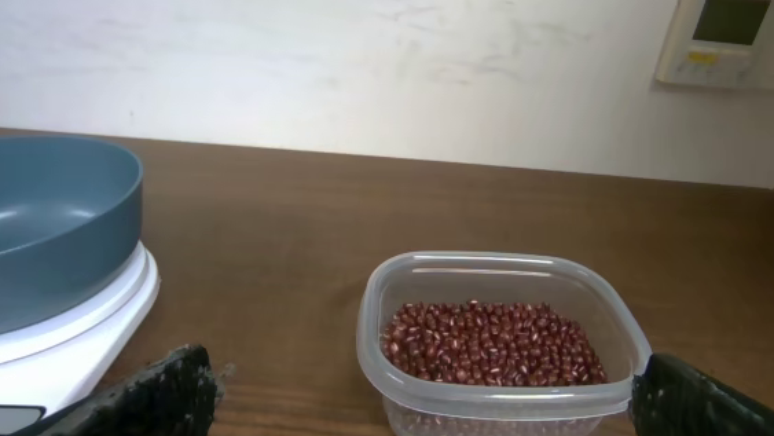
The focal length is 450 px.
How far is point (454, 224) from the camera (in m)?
0.484
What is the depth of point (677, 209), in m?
0.577
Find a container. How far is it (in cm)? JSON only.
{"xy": [448, 417], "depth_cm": 23.1}
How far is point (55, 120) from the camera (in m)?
0.583
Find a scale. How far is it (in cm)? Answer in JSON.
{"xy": [57, 354], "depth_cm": 26.2}
